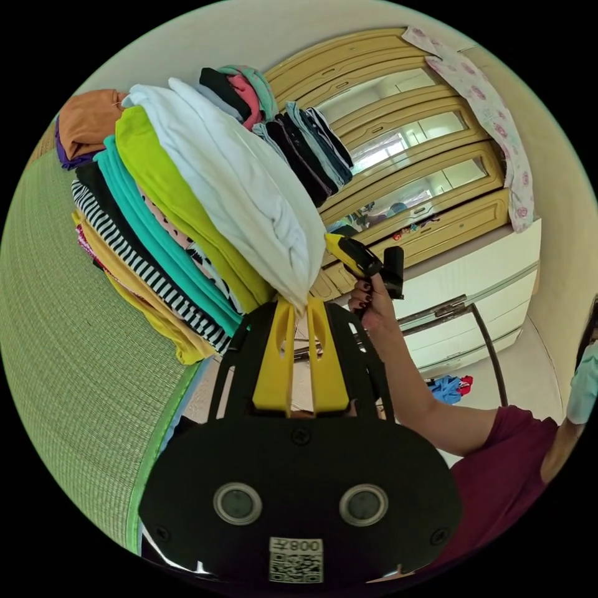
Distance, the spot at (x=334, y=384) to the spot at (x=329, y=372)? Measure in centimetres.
0.6 centimeters
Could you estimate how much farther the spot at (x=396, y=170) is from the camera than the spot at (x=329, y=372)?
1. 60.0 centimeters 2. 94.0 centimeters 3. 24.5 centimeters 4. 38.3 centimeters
2
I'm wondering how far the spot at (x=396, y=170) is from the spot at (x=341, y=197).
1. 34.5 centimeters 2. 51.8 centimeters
2
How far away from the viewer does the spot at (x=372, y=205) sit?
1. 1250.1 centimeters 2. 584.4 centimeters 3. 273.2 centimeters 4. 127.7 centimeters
4
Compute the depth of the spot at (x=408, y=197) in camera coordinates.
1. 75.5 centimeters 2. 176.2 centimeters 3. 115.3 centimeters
3
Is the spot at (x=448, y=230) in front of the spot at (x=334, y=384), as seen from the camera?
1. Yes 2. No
2
